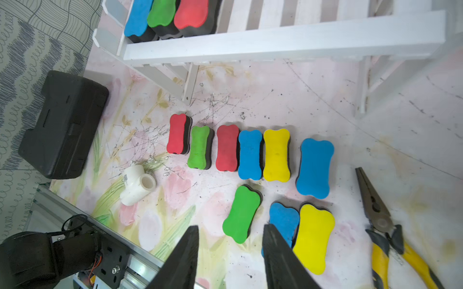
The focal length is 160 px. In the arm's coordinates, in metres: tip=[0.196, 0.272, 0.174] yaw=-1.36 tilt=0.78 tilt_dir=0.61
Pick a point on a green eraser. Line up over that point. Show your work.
Green eraser: pixel (248, 198)
Where the gripper would land: (268, 204)
Gap right in the image ≈ -0.026 m
Gap up in the image ≈ 0.009 m
Image right, in the arm's axes = (cos(yaw), sin(yaw)) = (cos(-1.36), sin(-1.36)) = (0.209, -0.978)
Image up, in the arm's axes = (-sin(yaw), cos(yaw)) = (0.978, 0.209)
Move = gap right * image right + gap up * image up = -0.026 * (0.209, -0.978) + 0.009 * (0.978, 0.209) = (0.003, 0.027) m
Goal = tip + move = (0.196, 0.272) + (0.003, 0.027) = (0.199, 0.299) m
Length of the move = sqrt(0.003^2 + 0.027^2) = 0.027 m
Lined up before moving (within 0.02 m)? 0.027 >= 0.02, so no
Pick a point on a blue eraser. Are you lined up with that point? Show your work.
Blue eraser: pixel (317, 152)
Where the gripper would land: (268, 204)
Gap right in the image ≈ 0.069 m
Gap up in the image ≈ 0.065 m
Image right, in the arm's axes = (cos(yaw), sin(yaw)) = (cos(-1.36), sin(-1.36)) = (0.209, -0.978)
Image up, in the arm's axes = (-sin(yaw), cos(yaw)) = (0.978, 0.209)
Move = gap right * image right + gap up * image up = 0.069 * (0.209, -0.978) + 0.065 * (0.978, 0.209) = (0.078, -0.054) m
Goal = tip + move = (0.196, 0.272) + (0.078, -0.054) = (0.274, 0.218) m
Length of the move = sqrt(0.078^2 + (-0.054)^2) = 0.095 m
Lined up (within 0.02 m)? 0.095 >= 0.02, so no
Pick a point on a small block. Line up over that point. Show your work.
Small block: pixel (317, 219)
Where the gripper would land: (268, 204)
Gap right in the image ≈ 0.062 m
Gap up in the image ≈ -0.012 m
Image right, in the arm's axes = (cos(yaw), sin(yaw)) = (cos(-1.36), sin(-1.36)) = (0.209, -0.978)
Image up, in the arm's axes = (-sin(yaw), cos(yaw)) = (0.978, 0.209)
Move = gap right * image right + gap up * image up = 0.062 * (0.209, -0.978) + (-0.012) * (0.978, 0.209) = (0.001, -0.063) m
Goal = tip + move = (0.196, 0.272) + (0.001, -0.063) = (0.197, 0.209) m
Length of the move = sqrt(0.001^2 + (-0.063)^2) = 0.063 m
Lined up before moving (within 0.02 m)? 0.063 >= 0.02, so no
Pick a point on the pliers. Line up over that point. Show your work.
Pliers: pixel (386, 236)
Where the gripper would land: (268, 204)
Gap right in the image ≈ 0.131 m
Gap up in the image ≈ -0.026 m
Image right, in the arm's axes = (cos(yaw), sin(yaw)) = (cos(-1.36), sin(-1.36)) = (0.209, -0.978)
Image up, in the arm's axes = (-sin(yaw), cos(yaw)) = (0.978, 0.209)
Move = gap right * image right + gap up * image up = 0.131 * (0.209, -0.978) + (-0.026) * (0.978, 0.209) = (0.002, -0.134) m
Goal = tip + move = (0.196, 0.272) + (0.002, -0.134) = (0.198, 0.138) m
Length of the move = sqrt(0.002^2 + (-0.134)^2) = 0.134 m
Lined up before moving (within 0.02 m)? 0.134 >= 0.02, so no
